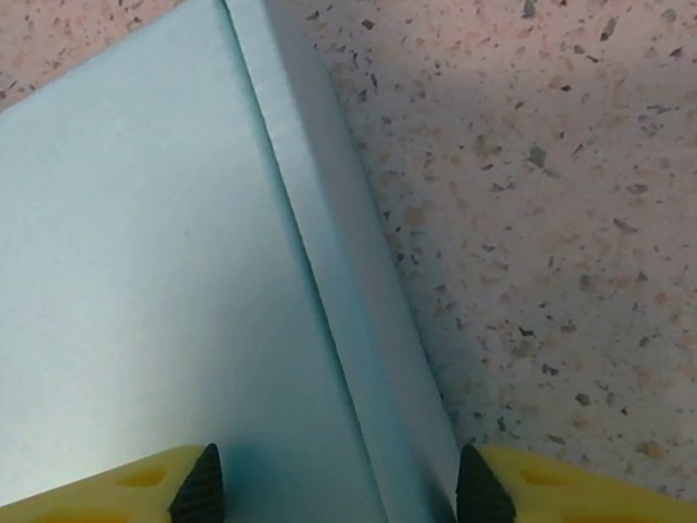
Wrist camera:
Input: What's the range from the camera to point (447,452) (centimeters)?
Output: 11 cm
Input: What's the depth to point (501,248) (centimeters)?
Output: 12 cm
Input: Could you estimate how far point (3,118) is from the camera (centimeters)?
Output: 12 cm
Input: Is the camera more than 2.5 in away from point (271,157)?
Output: yes
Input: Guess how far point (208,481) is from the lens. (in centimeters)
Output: 9 cm
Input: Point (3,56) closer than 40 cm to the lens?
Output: yes
